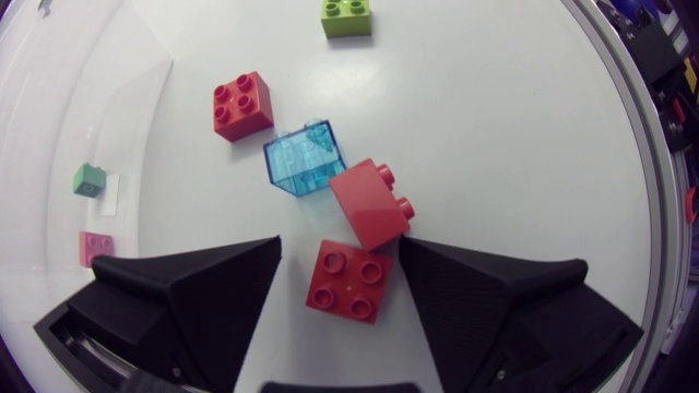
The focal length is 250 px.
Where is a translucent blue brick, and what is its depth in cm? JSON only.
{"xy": [301, 154], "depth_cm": 10.1}
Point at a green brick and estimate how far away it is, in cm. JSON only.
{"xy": [345, 14], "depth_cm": 13.3}
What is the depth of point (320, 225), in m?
0.124
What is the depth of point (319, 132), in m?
0.102
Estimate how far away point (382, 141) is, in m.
0.129
